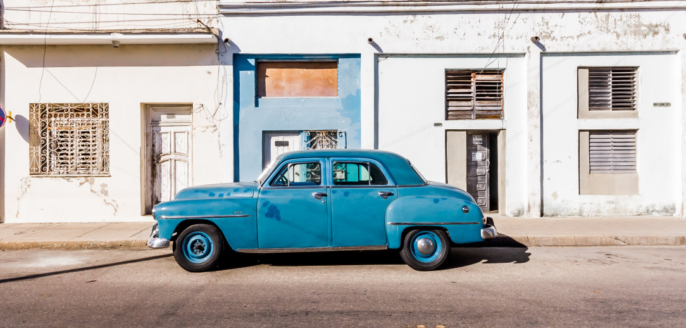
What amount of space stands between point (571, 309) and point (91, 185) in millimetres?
9859

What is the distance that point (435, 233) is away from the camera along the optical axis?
6196 millimetres

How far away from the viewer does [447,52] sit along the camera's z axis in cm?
1061

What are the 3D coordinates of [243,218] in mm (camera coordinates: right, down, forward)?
(-1289, 700, 6026)

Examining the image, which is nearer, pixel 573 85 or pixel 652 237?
pixel 652 237

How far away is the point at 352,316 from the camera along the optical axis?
4249 millimetres

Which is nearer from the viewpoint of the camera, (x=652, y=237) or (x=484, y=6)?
(x=652, y=237)

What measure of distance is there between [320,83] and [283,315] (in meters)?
7.34

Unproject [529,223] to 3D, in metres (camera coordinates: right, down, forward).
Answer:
(3.84, 1.23, 9.56)

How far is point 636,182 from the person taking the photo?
418 inches

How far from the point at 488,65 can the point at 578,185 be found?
3428 millimetres

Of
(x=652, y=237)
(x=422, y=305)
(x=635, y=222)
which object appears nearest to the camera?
(x=422, y=305)

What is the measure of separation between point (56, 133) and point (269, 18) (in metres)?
5.45

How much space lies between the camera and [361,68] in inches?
416

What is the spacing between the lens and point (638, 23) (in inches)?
416

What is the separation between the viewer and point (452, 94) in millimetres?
10831

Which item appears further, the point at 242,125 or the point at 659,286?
the point at 242,125

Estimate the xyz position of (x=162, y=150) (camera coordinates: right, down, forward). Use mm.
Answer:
(-4198, -317, 10875)

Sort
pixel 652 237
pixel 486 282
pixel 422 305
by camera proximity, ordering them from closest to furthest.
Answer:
pixel 422 305, pixel 486 282, pixel 652 237

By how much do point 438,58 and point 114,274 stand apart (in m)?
7.96

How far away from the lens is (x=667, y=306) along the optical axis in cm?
447

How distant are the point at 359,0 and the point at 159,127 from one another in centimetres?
546

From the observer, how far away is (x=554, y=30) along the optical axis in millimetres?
10616
